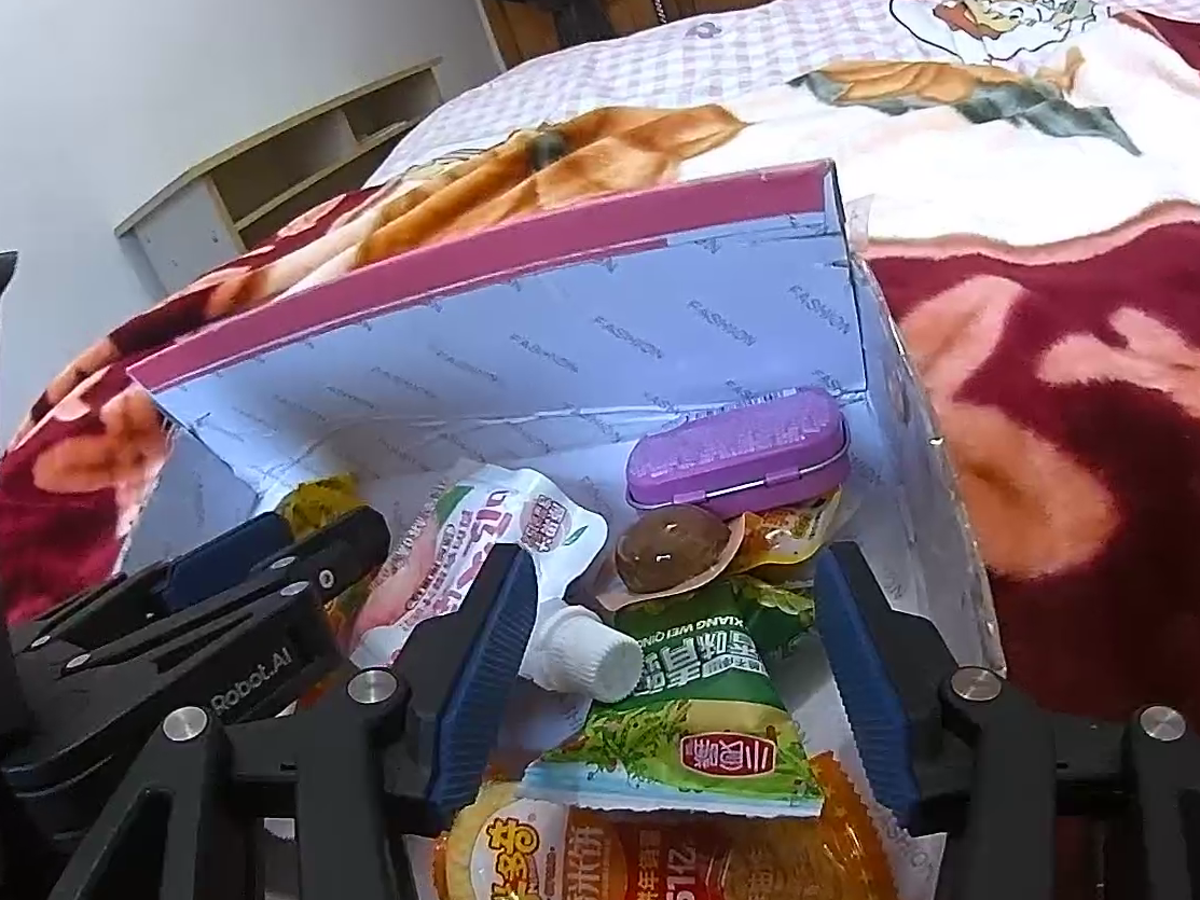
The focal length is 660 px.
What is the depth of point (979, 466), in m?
0.173
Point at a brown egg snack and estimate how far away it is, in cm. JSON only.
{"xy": [673, 542], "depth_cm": 14.4}
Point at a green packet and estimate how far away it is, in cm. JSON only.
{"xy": [700, 698], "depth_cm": 11.0}
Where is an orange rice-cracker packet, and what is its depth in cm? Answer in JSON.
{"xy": [667, 882], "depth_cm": 10.1}
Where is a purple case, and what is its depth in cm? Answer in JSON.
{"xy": [738, 451], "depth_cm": 16.0}
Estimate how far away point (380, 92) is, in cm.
174.5
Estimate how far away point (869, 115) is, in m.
0.489
